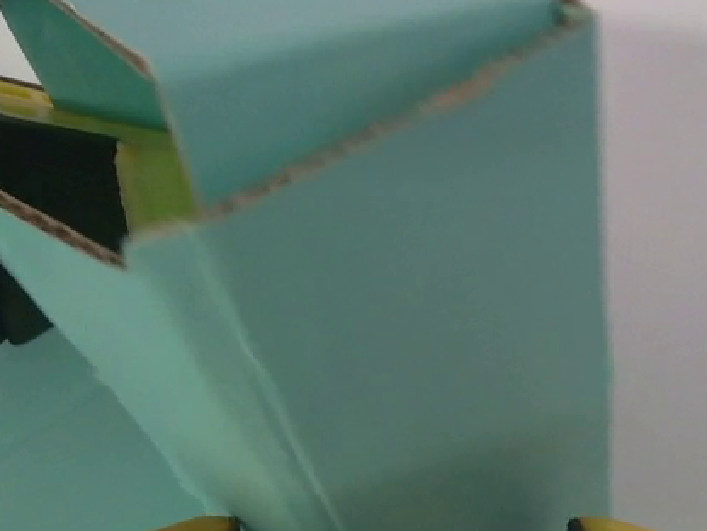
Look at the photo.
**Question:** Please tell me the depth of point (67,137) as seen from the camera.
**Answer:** It's about 16.3cm away.

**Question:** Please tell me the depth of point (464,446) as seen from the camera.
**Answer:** It's about 8.5cm away.

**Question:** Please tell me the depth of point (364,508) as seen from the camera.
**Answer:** It's about 7.9cm away.

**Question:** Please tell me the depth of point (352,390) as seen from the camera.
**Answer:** It's about 7.1cm away.

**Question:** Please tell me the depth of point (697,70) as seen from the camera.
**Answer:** It's about 26.2cm away.

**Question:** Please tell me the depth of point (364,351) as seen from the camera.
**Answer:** It's about 7.0cm away.

